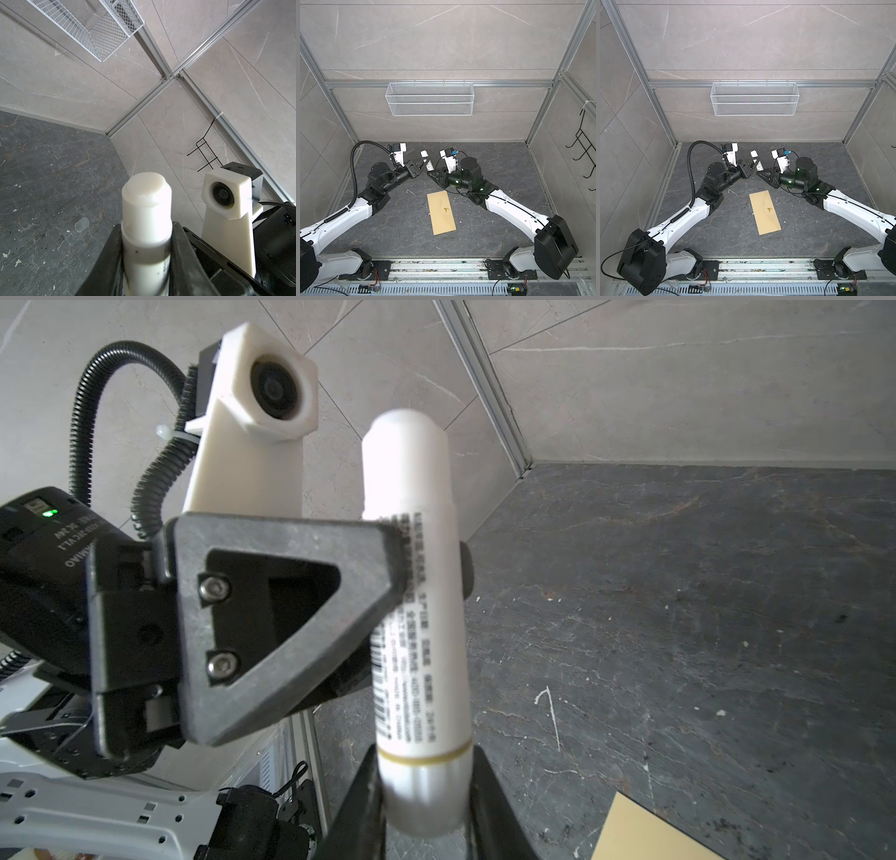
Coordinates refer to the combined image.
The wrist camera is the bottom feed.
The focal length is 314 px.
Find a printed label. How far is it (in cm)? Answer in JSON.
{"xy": [416, 615], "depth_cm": 7.1}
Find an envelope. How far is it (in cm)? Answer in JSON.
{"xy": [650, 833], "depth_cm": 25.4}
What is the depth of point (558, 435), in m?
0.65
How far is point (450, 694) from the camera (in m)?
0.07
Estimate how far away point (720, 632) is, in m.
0.31
